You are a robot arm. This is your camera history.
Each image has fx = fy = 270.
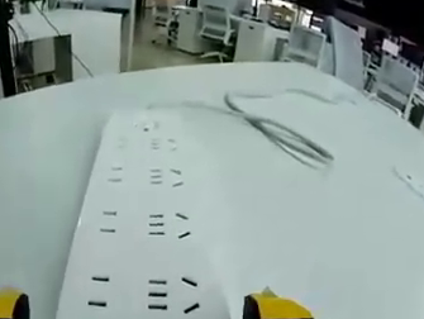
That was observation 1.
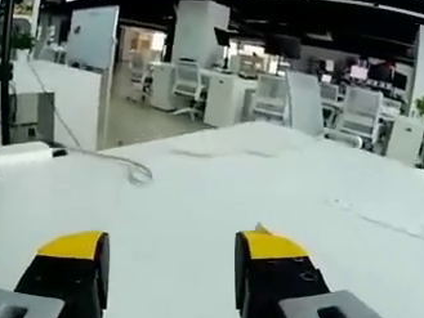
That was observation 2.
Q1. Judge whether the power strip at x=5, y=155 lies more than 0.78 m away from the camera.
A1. no

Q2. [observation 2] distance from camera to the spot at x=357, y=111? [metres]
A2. 2.758

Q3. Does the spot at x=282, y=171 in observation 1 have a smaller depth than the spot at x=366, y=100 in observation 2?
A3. yes

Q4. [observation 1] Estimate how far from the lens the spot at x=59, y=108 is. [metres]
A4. 0.290

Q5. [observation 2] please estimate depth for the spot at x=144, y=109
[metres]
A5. 4.190

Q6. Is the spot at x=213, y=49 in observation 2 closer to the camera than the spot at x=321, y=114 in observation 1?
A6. no

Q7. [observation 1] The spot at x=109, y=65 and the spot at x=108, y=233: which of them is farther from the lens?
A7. spot at x=109, y=65

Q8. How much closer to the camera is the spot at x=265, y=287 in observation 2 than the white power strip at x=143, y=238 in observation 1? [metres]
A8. 0.047

